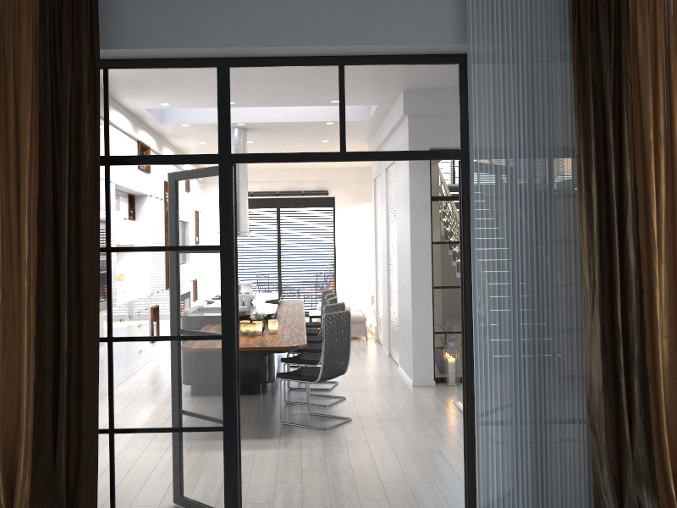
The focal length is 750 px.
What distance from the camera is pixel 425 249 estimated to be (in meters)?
8.55

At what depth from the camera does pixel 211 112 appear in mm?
4269

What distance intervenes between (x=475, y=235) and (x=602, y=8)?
1385 millimetres

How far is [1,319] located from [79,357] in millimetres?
464

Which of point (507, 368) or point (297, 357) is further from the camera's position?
point (297, 357)

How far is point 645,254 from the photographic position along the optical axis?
4.10m

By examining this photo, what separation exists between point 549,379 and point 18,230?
2964 mm

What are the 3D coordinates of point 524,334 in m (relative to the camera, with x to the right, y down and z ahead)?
(1.00, 0.43, 4.10)

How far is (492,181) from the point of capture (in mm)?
4086

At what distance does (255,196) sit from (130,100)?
1252 cm

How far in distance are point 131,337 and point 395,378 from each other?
530 cm

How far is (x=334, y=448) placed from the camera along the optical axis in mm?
5999

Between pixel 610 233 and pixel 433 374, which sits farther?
pixel 433 374

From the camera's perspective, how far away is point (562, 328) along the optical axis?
4127 mm

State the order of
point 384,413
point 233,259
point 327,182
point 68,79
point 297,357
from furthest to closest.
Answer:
point 327,182 > point 297,357 > point 384,413 > point 233,259 > point 68,79

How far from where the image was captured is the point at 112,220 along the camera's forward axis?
4243 millimetres

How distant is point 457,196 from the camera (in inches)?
344

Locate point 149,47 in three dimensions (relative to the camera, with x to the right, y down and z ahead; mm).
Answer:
(-1031, -1123, 4030)

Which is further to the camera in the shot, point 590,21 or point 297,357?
point 297,357

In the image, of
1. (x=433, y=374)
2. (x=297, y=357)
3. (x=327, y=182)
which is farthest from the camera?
(x=327, y=182)

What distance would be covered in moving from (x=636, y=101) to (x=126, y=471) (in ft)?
11.5

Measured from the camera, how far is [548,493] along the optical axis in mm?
4111

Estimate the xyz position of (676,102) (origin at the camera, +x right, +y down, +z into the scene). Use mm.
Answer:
(1814, -812, 4094)
